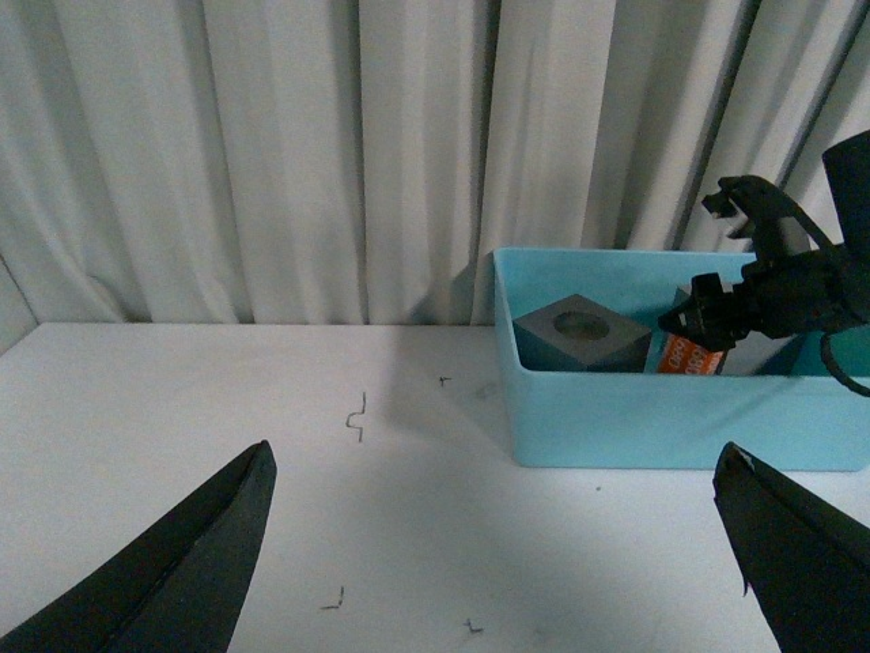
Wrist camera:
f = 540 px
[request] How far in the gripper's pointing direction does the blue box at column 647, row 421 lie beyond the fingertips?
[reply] 25.4 cm along the approach axis.
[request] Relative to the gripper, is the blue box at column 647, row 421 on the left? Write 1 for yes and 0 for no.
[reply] 0
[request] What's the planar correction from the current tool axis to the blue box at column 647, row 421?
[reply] Move the gripper 15.7 cm to the right and 19.9 cm down.
